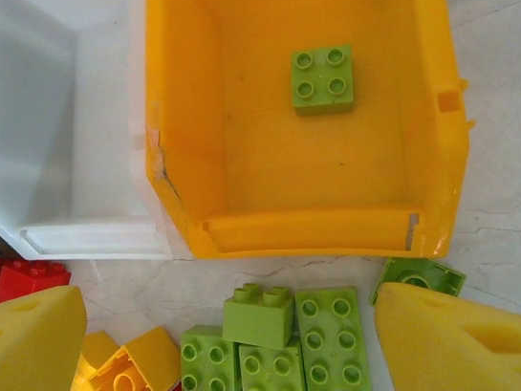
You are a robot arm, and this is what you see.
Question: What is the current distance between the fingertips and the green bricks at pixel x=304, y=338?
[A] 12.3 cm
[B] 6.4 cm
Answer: A

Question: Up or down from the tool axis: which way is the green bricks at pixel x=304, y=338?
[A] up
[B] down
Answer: B

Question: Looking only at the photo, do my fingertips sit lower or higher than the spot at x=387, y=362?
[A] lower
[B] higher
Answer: B

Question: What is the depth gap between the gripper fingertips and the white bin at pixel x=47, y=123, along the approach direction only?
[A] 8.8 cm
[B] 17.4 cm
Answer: B

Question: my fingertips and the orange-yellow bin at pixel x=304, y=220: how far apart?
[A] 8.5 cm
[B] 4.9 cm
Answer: A

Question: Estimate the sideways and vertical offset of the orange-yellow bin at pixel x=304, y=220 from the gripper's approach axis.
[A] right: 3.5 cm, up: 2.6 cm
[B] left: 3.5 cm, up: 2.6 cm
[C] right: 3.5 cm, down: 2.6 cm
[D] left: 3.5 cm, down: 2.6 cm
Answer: C

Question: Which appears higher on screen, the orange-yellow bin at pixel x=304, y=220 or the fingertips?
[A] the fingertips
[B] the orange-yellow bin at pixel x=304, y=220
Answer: B

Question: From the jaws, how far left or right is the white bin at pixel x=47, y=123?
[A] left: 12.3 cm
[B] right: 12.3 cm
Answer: A

